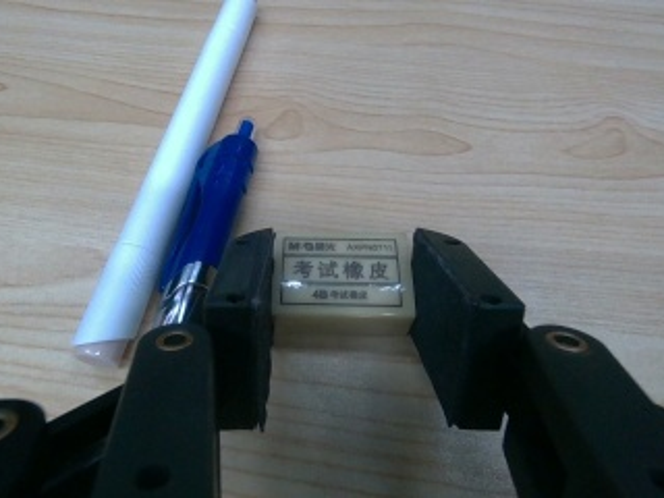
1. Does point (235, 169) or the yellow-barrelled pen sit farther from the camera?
This image doesn't seem to have a yellow-barrelled pen in it.
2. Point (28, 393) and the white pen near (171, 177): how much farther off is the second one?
That's about 22mm.
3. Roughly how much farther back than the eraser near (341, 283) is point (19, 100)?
Just about 60mm.
